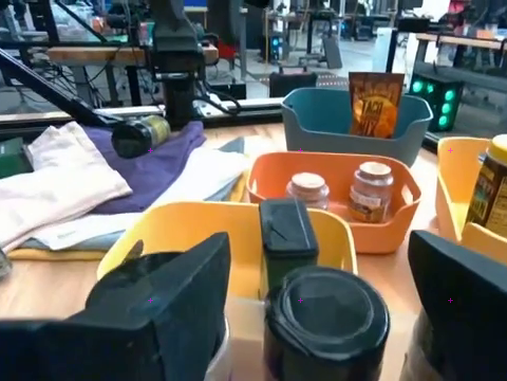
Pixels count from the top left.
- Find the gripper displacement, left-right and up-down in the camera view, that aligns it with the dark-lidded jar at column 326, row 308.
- Slide 0.0 inches right and 0.4 inches down.
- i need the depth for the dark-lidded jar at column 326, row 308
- Close to 3.9 inches.
